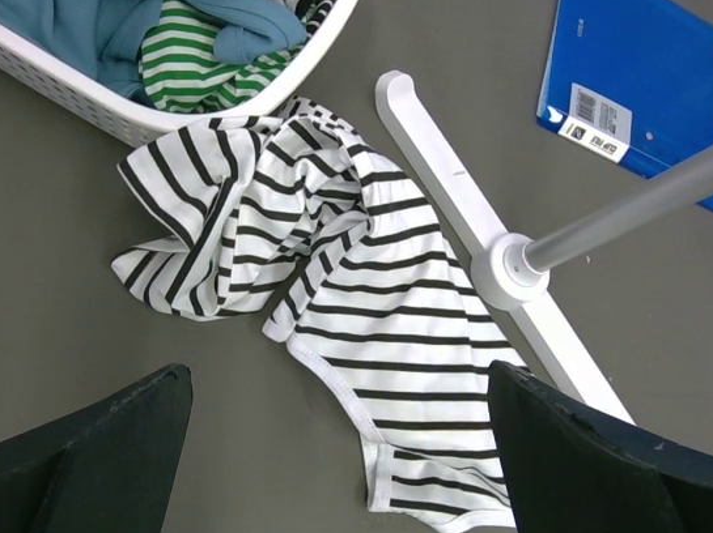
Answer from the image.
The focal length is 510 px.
Question: If you stood in front of the camera, facing it, which way, left or right, would you turn your head to look straight at the white laundry basket located at column 136, row 124?
1. right
2. left
Answer: 1. right

Question: Would turning the camera left swing it toward or away from the white laundry basket located at column 136, row 124?
1. away from
2. toward
Answer: 2. toward

